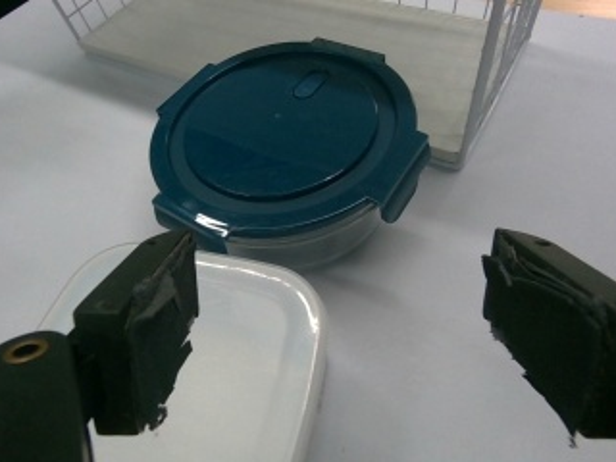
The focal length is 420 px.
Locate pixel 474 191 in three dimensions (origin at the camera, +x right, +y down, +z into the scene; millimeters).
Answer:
(107, -25, 269)

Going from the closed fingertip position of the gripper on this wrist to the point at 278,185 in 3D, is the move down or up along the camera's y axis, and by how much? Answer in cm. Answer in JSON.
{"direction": "up", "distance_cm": 2.8}

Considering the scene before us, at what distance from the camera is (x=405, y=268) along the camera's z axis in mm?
247

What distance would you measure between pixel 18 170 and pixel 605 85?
1.514 feet

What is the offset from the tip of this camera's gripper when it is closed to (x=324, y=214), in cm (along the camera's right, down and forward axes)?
(-0.1, -1.4, 7.8)

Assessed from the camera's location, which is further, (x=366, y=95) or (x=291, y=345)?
(x=366, y=95)

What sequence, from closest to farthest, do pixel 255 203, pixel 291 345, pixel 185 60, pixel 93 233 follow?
pixel 291 345 → pixel 255 203 → pixel 93 233 → pixel 185 60

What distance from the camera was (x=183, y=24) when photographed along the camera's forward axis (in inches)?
15.86

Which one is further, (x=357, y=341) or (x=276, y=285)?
(x=357, y=341)

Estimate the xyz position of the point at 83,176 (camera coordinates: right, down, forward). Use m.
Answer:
(-0.177, -0.043, 0.328)

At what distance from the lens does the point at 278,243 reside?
196mm

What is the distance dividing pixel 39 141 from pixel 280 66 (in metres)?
0.242

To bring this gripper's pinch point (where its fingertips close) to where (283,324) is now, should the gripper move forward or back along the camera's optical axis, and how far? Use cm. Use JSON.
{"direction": "forward", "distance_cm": 5.5}

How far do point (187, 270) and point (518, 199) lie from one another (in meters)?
0.235

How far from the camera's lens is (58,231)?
30.0cm

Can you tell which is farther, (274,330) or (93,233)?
(93,233)

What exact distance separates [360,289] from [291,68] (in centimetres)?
13.8

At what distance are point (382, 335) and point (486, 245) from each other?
0.084 metres

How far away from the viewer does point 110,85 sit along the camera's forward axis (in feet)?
1.282

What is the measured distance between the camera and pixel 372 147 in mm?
211

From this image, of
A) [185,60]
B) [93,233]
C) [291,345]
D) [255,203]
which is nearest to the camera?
[291,345]

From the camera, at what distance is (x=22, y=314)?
26.6 centimetres

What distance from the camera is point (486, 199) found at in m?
0.265

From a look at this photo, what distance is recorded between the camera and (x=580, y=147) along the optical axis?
0.909 ft

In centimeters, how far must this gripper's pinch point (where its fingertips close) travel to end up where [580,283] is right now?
5.6

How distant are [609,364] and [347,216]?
0.134 metres

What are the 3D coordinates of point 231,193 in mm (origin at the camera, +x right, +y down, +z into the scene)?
(-37, -18, 205)
